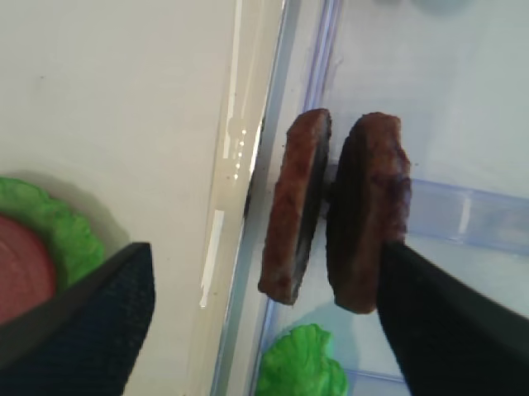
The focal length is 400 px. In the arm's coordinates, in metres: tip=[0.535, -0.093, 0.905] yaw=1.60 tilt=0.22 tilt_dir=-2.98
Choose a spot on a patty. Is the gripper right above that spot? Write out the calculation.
Patty: at (368, 214)
Going straight down, the gripper lands at: (267, 237)
Error right in the picture ≈ 0.037 m
Error up in the picture ≈ 0.011 m
Picture right, in the arm's axes = (cos(yaw), sin(yaw)) = (cos(1.60), sin(1.60)) = (-0.029, 1.000)
Picture up, in the arm's axes = (-sin(yaw), cos(yaw)) = (-1.000, -0.029)
Move = error right × picture right + error up × picture up = 0.037 × (-0.029, 1.000) + 0.011 × (-1.000, -0.029) = (-0.012, 0.037) m
Target = tip + move = (0.535, -0.093) + (-0.012, 0.037) = (0.523, -0.056) m
Length of the move = √((-0.012)² + 0.037²) = 0.039 m
Lined up (within 0.02 m)? 0.039 ≥ 0.02, so no
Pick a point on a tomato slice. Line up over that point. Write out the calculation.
Tomato slice: at (26, 266)
Going straight down, the gripper lands at: (267, 237)
Error right in the picture ≈ -0.129 m
Error up in the picture ≈ -0.032 m
Picture right, in the arm's axes = (cos(yaw), sin(yaw)) = (cos(1.60), sin(1.60)) = (-0.029, 1.000)
Picture up, in the arm's axes = (-sin(yaw), cos(yaw)) = (-1.000, -0.029)
Move = error right × picture right + error up × picture up = -0.129 × (-0.029, 1.000) + (-0.032) × (-1.000, -0.029) = (0.036, -0.128) m
Target = tip + move = (0.535, -0.093) + (0.036, -0.128) = (0.571, -0.221) m
Length of the move = √(0.036² + (-0.128)²) = 0.133 m
Lined up before moving (within 0.02 m)? 0.133 ≥ 0.02, so no
